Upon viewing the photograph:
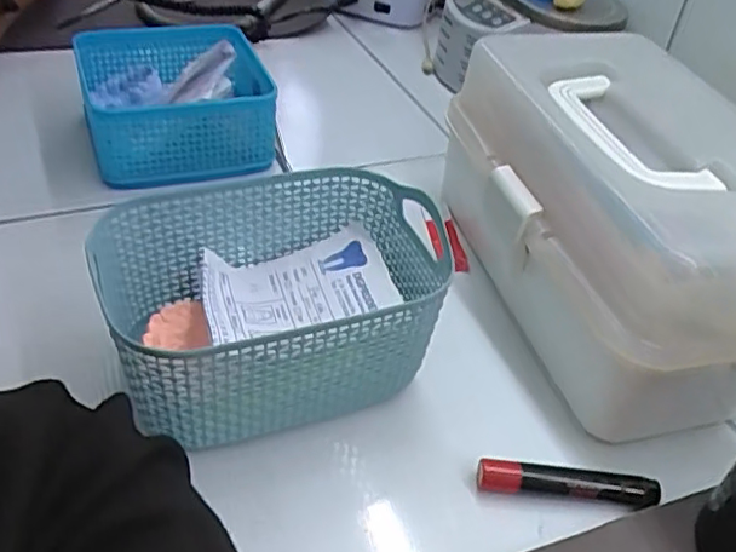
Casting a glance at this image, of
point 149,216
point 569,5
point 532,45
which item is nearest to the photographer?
point 149,216

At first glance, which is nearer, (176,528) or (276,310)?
(176,528)

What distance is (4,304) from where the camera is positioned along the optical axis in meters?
0.435

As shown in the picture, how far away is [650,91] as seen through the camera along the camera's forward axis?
0.455m

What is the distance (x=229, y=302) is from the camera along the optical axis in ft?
1.309

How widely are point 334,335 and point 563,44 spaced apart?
265 mm

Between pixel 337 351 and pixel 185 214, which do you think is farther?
pixel 185 214

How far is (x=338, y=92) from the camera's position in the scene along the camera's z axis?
0.947m

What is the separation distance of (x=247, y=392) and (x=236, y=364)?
2.4 centimetres

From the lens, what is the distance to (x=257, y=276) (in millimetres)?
422

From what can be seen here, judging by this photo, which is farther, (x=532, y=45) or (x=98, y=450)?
(x=532, y=45)

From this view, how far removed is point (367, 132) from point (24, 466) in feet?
2.915

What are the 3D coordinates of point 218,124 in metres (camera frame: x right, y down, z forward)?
(-0.104, -0.106, 0.512)

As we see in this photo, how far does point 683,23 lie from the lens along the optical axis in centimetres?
61.2

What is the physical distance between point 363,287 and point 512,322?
115 millimetres

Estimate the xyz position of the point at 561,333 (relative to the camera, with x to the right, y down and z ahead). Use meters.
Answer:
(0.110, 0.033, 0.412)

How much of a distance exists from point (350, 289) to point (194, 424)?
11.8 cm

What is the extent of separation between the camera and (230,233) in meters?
0.414

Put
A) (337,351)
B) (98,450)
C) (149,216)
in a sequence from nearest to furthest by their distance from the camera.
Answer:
(98,450), (337,351), (149,216)

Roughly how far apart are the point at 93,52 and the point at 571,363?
1.418 ft

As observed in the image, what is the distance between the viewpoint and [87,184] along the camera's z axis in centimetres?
54.0

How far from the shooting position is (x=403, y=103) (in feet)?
3.359

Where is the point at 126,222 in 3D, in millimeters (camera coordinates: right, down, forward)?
(-124, -28, 377)
